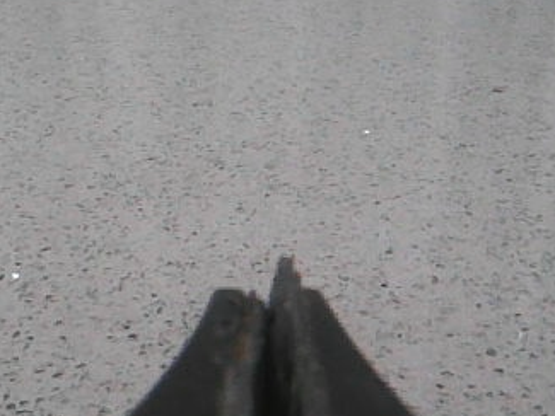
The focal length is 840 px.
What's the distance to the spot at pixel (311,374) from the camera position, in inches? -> About 3.7 inches.
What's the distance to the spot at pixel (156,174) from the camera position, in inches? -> About 12.6 inches.
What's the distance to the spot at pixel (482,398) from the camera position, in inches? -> About 8.6 inches.
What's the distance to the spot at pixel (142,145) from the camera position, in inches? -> About 13.5 inches.
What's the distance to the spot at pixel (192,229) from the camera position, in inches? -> About 11.3 inches.
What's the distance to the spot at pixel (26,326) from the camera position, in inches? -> About 9.4 inches.
